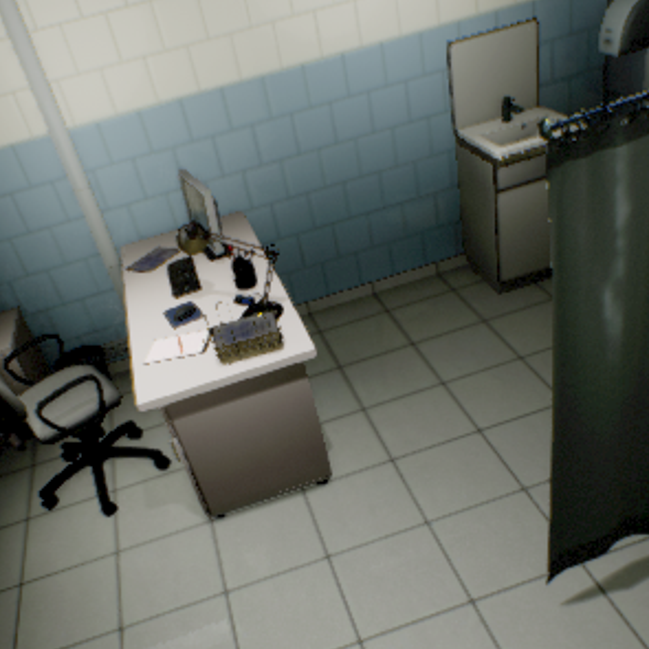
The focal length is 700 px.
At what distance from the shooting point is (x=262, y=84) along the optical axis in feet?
14.7

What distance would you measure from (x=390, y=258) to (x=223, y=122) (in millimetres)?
1489

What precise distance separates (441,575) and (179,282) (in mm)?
2096

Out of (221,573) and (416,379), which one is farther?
(416,379)

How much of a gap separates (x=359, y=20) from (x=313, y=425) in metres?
2.50

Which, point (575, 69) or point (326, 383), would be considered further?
point (575, 69)

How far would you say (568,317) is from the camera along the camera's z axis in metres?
2.11

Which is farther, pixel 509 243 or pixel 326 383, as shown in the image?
pixel 509 243

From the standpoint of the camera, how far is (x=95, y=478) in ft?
12.3

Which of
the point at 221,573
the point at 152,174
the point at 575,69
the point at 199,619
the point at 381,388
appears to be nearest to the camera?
the point at 199,619

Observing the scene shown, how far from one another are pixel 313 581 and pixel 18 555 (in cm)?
166

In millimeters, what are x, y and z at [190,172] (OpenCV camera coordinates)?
(-833, -898, 4580)

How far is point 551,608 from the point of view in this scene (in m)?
2.71

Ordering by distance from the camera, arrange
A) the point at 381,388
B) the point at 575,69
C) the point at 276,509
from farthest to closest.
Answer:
the point at 575,69, the point at 381,388, the point at 276,509

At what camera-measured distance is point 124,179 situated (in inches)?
177

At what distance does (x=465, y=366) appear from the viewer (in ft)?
14.0

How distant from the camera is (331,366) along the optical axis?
4.57 m

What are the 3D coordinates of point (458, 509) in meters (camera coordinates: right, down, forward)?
(0.64, 0.90, 3.28)

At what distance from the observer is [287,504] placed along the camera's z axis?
3531 millimetres

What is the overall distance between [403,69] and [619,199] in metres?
2.98

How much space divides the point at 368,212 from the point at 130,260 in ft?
5.39

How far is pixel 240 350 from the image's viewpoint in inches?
122

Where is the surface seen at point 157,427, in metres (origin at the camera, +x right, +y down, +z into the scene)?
(-1.05, 0.67, 4.35)
